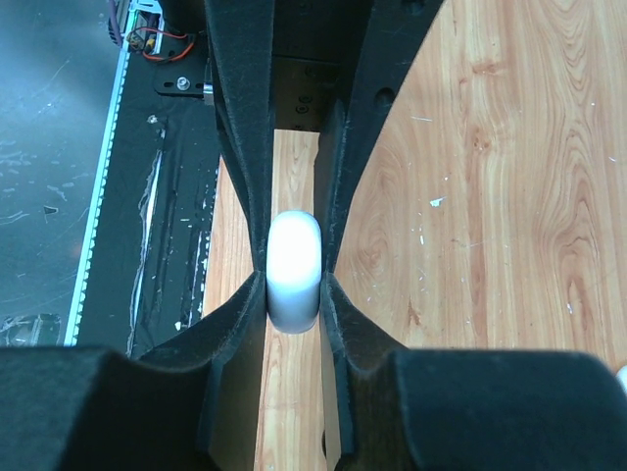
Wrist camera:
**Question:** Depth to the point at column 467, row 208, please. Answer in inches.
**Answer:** 15.1

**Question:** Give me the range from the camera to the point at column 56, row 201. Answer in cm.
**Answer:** 39.2

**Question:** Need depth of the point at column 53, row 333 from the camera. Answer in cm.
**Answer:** 36.4

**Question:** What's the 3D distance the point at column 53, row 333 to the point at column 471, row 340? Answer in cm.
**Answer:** 39.9

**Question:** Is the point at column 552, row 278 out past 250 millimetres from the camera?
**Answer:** yes

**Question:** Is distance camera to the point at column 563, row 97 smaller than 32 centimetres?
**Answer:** no

